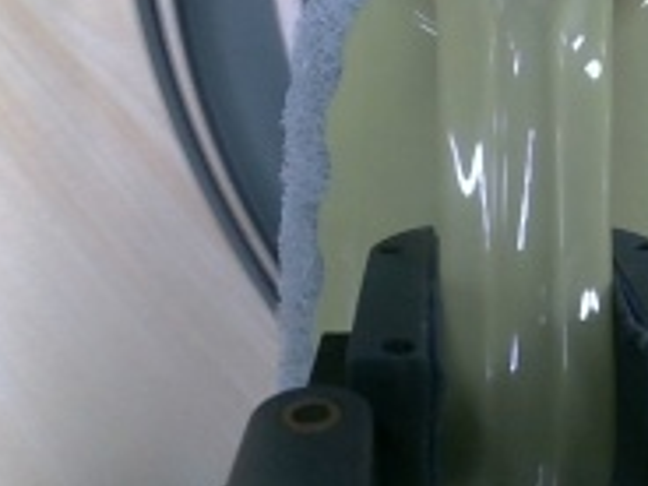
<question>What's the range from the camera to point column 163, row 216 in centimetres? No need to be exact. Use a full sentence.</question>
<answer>Looking through the camera, point column 163, row 216 is about 24 cm away.</answer>
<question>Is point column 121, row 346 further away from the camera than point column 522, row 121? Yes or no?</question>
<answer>Yes.</answer>
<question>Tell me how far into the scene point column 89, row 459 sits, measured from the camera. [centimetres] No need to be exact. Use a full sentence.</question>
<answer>Along the camera's viewing axis, point column 89, row 459 is 24 cm out.</answer>
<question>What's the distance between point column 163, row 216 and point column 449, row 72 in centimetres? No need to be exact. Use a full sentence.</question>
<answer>The direct distance between point column 163, row 216 and point column 449, row 72 works out to 16 cm.</answer>
